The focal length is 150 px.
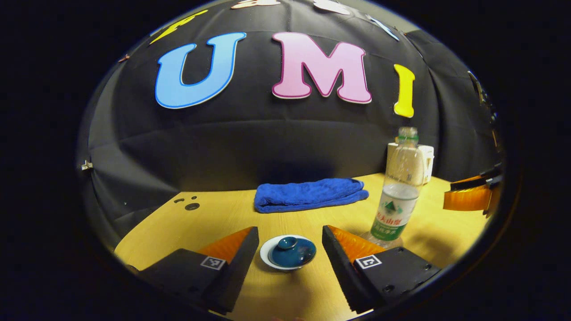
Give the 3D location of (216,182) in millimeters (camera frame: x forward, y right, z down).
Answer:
(492, -270, 78)

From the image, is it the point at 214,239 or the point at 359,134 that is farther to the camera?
the point at 359,134

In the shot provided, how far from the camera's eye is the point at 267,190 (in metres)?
0.476

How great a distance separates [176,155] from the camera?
1.317 feet

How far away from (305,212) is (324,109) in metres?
0.358

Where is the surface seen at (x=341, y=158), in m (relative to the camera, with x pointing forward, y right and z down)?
(0.518, 0.198, -0.022)

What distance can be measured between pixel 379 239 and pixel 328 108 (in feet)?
1.407

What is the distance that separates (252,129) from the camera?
0.416 meters

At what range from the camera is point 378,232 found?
169 mm

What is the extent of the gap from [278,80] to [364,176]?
55.1 cm

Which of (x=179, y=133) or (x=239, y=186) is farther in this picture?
(x=239, y=186)

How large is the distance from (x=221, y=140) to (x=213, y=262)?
0.419 meters

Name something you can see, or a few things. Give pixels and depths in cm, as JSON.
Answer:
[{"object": "table", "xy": [223, 213], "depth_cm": 36.3}, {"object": "teacup", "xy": [287, 253], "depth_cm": 15.0}]

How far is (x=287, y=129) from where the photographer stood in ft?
1.438

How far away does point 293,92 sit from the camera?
0.385m

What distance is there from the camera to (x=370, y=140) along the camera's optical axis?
0.506 m

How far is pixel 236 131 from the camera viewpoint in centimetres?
41.0

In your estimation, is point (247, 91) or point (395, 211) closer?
point (395, 211)
